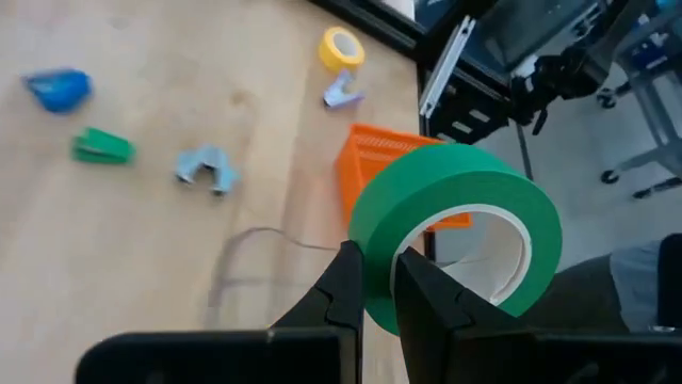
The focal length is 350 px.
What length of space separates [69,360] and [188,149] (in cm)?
18.2

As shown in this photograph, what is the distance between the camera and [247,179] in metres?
0.340

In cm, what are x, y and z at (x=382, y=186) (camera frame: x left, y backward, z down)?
(-1.1, -10.0, -0.3)

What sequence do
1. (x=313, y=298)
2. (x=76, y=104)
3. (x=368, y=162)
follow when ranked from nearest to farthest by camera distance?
(x=313, y=298)
(x=76, y=104)
(x=368, y=162)

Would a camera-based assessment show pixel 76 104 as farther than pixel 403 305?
Yes

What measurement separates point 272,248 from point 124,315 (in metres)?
0.126

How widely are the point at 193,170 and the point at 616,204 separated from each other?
3.448m

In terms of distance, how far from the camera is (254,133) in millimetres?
363

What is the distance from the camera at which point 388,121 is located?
19.01 inches

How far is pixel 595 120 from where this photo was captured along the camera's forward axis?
3317 mm

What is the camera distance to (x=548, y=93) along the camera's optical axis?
61.4 centimetres

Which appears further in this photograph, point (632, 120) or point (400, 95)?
point (632, 120)

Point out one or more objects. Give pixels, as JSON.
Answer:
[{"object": "green tape", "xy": [453, 235]}]

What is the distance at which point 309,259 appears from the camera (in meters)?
0.342

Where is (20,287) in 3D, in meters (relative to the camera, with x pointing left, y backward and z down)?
(0.214, -0.226, 0.061)

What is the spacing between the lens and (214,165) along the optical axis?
30.8cm

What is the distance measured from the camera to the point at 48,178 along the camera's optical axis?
256 mm

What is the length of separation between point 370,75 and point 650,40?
371.4 centimetres
